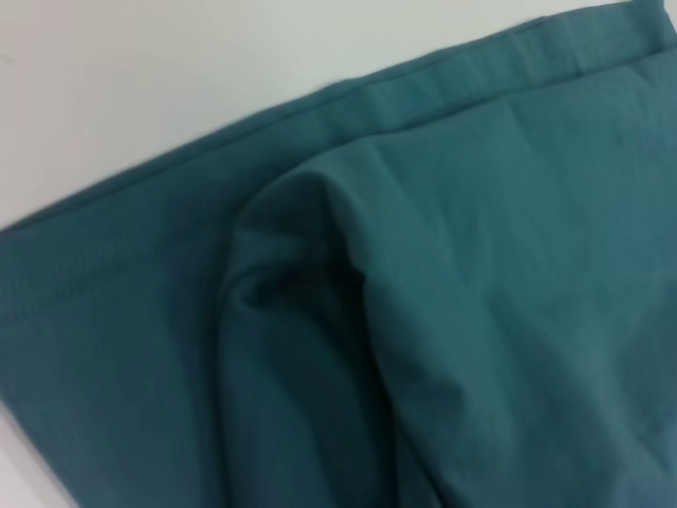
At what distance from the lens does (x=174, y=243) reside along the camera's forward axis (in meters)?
0.20

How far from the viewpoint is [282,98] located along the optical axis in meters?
0.25

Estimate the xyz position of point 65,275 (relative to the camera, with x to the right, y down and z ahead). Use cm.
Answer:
(-7.4, 0.5, 18.1)

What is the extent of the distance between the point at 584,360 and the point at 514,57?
0.556ft

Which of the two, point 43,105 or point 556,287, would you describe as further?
point 556,287

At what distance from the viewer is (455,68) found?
1.052 feet

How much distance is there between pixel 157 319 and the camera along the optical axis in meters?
0.19

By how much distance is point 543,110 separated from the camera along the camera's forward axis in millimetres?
340

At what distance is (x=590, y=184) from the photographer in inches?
13.46

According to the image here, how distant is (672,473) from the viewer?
0.26m

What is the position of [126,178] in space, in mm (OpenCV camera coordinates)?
(-64, -25, 203)

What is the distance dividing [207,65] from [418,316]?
0.396ft

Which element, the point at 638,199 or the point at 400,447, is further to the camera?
the point at 638,199

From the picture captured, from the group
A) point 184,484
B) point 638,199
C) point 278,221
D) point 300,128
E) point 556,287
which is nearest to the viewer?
point 184,484

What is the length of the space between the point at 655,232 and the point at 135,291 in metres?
0.29

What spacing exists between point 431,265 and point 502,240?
0.223 feet

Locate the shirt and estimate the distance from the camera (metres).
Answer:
[444,319], 0.215 metres

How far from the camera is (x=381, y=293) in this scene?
196 mm
